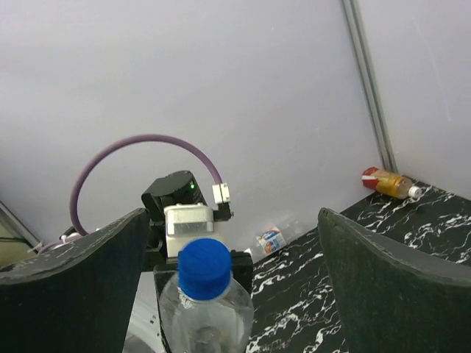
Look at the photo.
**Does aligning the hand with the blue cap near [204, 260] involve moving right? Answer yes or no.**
No

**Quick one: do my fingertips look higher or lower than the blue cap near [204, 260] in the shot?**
Higher

